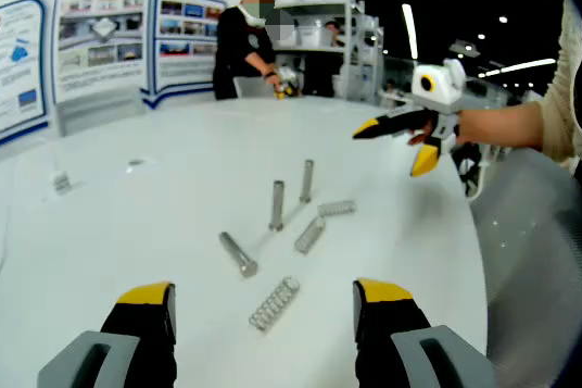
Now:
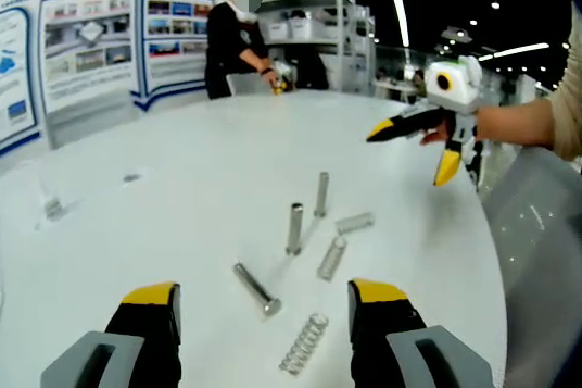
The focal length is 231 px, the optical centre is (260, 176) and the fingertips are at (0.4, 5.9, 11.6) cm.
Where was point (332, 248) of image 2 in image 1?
[311, 226]
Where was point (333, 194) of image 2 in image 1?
[320, 183]
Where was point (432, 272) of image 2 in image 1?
[410, 256]
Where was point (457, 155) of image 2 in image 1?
[435, 149]
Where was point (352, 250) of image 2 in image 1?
[332, 231]
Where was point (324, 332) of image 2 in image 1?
[295, 295]
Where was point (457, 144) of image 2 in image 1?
[436, 139]
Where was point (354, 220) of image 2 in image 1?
[336, 205]
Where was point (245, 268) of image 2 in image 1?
[230, 236]
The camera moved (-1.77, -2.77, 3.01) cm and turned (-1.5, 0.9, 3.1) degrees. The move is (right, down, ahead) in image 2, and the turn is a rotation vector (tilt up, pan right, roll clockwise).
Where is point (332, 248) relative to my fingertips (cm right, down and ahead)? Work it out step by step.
Match in image 1: (311, 226)
Lens distortion: too large to triangulate
Depth by eye ≈ 22.1 cm
Right of the camera ≈ 7.5 cm
Down from the camera ≈ 7.4 cm
From the fingertips = (right, down, depth) − fingertips = (7.5, 7.4, 22.1) − (0.4, 5.9, 11.6) = (7.1, 1.5, 10.5) cm
Is that point where the fingertips would close? no
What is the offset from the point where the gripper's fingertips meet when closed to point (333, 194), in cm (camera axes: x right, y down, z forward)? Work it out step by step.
Match in image 1: (320, 183)
Lens distortion: small
With the camera's turn undone = (320, 183) rotated by (1.5, -0.9, -3.1) degrees = (316, 174)
Disparity in y = 174 − 194 = -20 px
Pixels from centre = 174 − 176 = -2 px
Depth = (focal length × move down − pixels from centre × move ahead) ÷ disparity = (231 × (-2.77) − (-2) × 3.01) ÷ (-20) = (-639.87 − (-6.02)) ÷ (-20) = -633.85 ÷ (-20) = 31.7 cm
Right of the camera ≈ 10.5 cm
Down from the camera ≈ 2.6 cm
From the fingertips = (right, down, depth) − fingertips = (10.5, 2.6, 31.7) − (0.4, 5.9, 11.6) = (10.1, -3.3, 20.1) cm
Is that point where the fingertips would close? no
